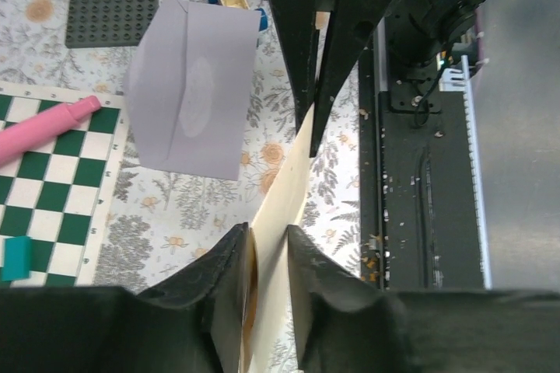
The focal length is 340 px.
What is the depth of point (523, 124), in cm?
45.8
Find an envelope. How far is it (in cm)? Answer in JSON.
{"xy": [189, 75], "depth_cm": 42.5}
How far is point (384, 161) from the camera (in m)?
0.441
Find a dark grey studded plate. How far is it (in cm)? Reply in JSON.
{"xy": [106, 22], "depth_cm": 47.6}
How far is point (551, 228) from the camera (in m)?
0.424
